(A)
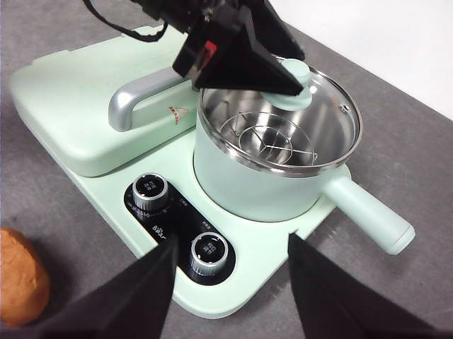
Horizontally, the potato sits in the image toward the left.
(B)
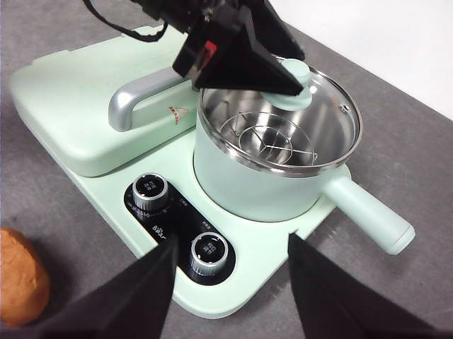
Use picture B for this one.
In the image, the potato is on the left.
